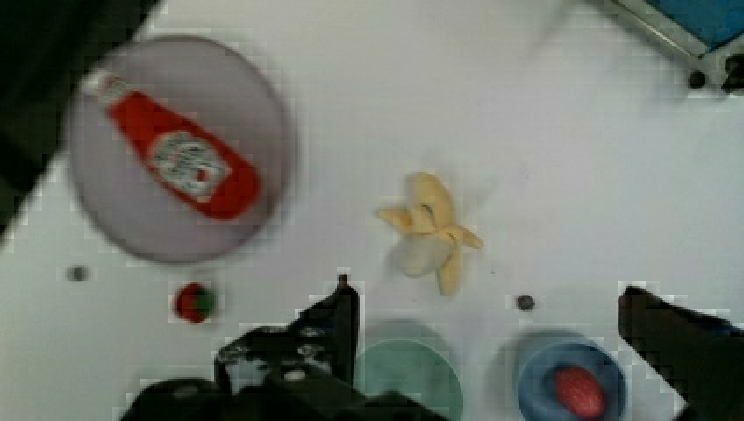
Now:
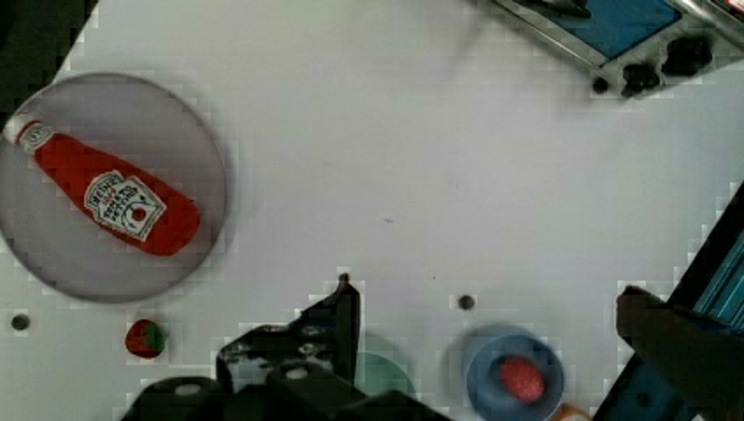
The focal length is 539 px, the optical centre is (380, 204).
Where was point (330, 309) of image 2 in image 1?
on the gripper
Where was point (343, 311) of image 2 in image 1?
on the gripper
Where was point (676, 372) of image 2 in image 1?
on the gripper
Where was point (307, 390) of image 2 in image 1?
on the gripper
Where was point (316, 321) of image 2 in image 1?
on the gripper
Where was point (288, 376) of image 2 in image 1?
on the gripper
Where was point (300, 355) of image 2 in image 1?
on the gripper
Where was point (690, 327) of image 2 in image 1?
on the gripper
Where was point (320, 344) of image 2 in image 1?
on the gripper
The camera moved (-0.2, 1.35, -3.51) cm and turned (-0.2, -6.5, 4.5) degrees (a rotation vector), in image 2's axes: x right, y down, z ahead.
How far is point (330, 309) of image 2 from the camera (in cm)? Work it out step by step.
Match in image 1: it moves with the camera, so can't triangulate
Depth by eye ≈ 13.6 cm
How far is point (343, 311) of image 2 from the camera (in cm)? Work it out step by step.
Match in image 1: it moves with the camera, so can't triangulate
Depth by eye ≈ 13.5 cm
